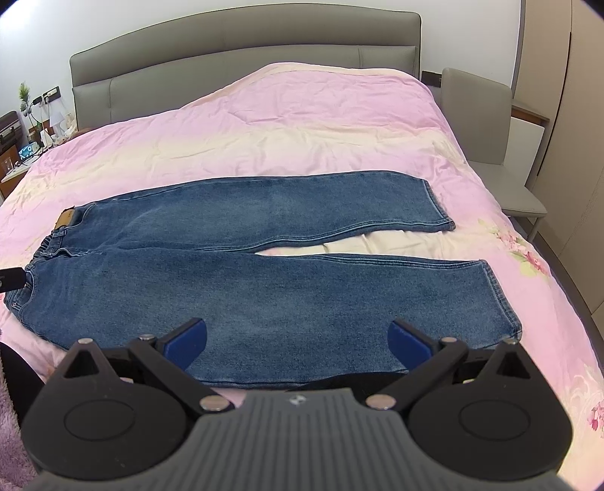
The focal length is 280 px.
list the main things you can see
I can see a bed with a pink and cream cover, a pair of blue jeans, a grey headboard, a chair, a wardrobe and the gripper.
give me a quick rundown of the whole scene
This is a bedroom with a bed under a pink and cream cover, and a pair of blue jeans is laid out on it. A grey padded headboard is at the back, with a chair and wardrobe on the right and a cluttered bedside surface on the left. The black gripper is in the foreground with its jaws apart.
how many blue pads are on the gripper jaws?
There are two blue pads, one on each jaw.
Order the spot at pixel column 226, row 60 and the spot at pixel column 194, row 222 by distance to the camera: which is closest?
the spot at pixel column 194, row 222
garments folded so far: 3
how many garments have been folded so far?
3 garments have been folded so far.
